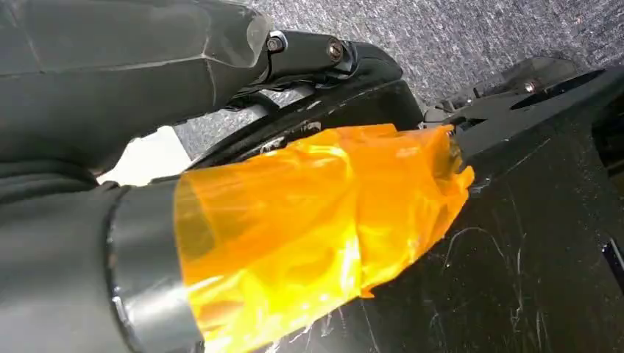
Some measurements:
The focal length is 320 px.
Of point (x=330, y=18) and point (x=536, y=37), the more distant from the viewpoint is point (x=330, y=18).
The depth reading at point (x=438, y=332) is 3.9 centimetres.
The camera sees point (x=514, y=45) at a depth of 13.5 centimetres.
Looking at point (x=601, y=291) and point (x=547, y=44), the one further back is point (x=547, y=44).
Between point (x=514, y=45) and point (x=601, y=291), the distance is 12.4 centimetres.
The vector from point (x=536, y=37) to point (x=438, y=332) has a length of 14.2 centimetres.
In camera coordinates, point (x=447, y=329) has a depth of 3.9 centimetres.
